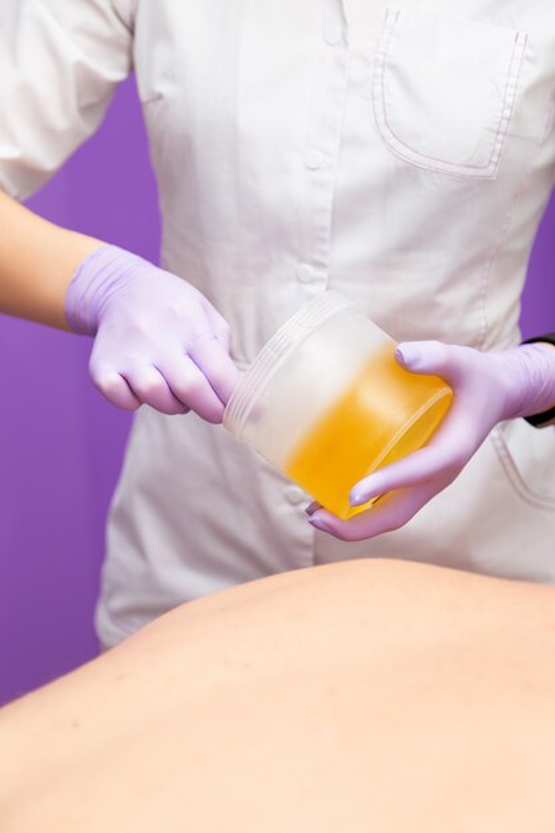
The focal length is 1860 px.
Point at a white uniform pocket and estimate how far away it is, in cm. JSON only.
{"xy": [446, 91], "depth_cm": 127.6}
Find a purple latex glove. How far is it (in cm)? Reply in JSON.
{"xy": [151, 335], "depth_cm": 118.3}
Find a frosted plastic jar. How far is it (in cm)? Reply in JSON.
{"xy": [333, 401], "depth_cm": 105.7}
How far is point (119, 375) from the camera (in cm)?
117.5
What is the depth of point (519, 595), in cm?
112.8
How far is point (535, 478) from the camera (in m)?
1.383
